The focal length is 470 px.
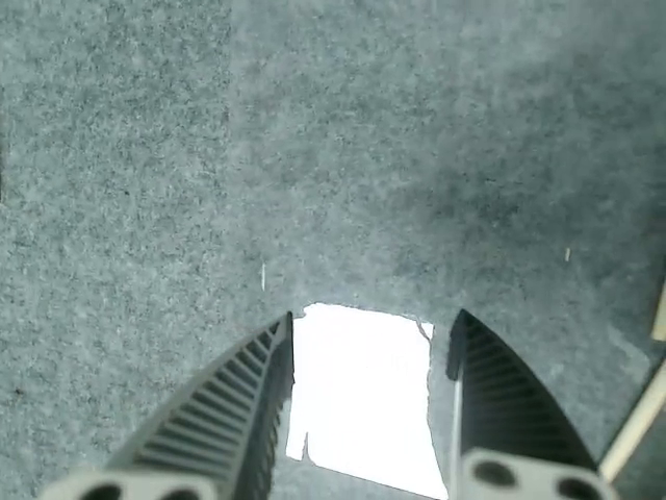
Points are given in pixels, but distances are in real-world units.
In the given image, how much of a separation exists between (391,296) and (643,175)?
0.308 feet

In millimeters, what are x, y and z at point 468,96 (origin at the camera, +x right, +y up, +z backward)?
(49, 55, -168)

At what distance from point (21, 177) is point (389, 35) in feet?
0.64

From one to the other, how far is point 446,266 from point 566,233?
0.137 ft

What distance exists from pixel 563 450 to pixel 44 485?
27.9 centimetres

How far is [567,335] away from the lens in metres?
0.17

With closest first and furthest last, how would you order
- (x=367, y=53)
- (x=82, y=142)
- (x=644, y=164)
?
(x=644, y=164), (x=367, y=53), (x=82, y=142)

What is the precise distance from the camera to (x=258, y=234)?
20.0 cm

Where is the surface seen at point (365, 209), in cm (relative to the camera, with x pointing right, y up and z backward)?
(1.4, 1.6, -18.4)

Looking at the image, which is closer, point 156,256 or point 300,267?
point 300,267

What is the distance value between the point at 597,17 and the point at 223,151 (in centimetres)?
14.6

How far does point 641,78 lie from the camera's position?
151 millimetres

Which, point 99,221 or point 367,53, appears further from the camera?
point 99,221

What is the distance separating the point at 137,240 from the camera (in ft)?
0.72

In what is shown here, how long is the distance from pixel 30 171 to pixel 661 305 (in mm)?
277

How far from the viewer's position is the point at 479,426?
0.09m

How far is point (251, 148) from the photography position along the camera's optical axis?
0.646 feet

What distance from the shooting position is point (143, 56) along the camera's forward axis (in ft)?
0.69

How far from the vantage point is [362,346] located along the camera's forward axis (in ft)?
0.62

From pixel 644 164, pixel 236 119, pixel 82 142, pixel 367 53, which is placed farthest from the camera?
pixel 82 142

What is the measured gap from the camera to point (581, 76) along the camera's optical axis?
0.16 meters

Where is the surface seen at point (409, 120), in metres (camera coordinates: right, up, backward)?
(0.029, 0.049, -0.175)

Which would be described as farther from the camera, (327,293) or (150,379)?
(150,379)
